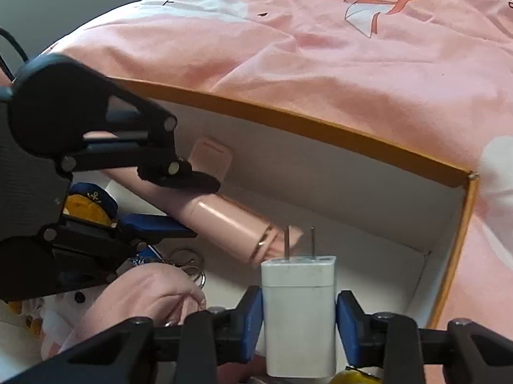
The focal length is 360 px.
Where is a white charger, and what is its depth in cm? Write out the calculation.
Pixel: (300, 284)
Edges: (263, 303), (335, 302)
Size in the image = sqrt((335 - 263)^2 + (303 - 302)^2) = 72 px
Physical size ≈ 2.6 cm
Distance from the camera = focal length * physical size / size in the image = 360 * 2.6 / 72 = 13.0 cm
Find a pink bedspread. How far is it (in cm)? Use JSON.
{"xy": [448, 35], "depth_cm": 35.6}
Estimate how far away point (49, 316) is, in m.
0.19
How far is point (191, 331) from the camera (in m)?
0.08
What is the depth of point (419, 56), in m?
0.33
